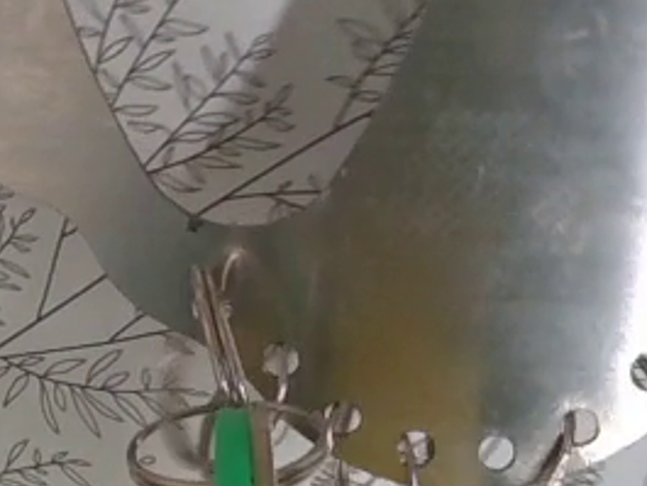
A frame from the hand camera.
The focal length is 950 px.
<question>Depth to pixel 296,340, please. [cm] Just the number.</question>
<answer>13.7</answer>
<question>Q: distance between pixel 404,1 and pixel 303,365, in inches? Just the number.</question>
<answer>2.1</answer>
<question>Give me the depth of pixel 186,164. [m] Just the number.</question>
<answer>0.147</answer>
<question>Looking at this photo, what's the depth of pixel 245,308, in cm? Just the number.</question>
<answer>13.9</answer>
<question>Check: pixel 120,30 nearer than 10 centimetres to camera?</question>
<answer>Nope.</answer>
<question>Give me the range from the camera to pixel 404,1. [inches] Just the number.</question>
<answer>5.2</answer>
